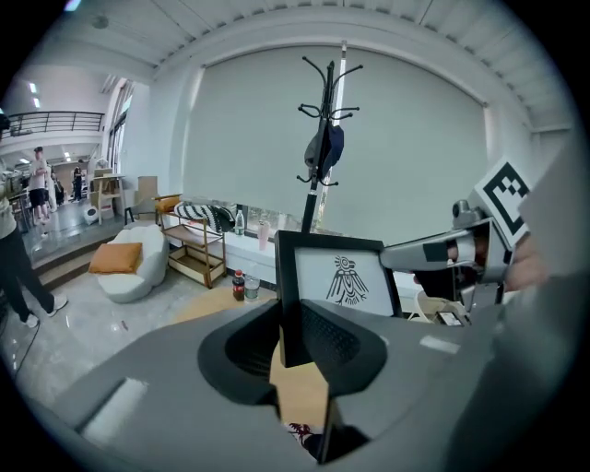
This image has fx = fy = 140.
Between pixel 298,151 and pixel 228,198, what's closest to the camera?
pixel 298,151
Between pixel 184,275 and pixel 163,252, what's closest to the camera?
pixel 163,252
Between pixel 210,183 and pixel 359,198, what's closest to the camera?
pixel 359,198
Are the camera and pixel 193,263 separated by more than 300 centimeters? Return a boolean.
false
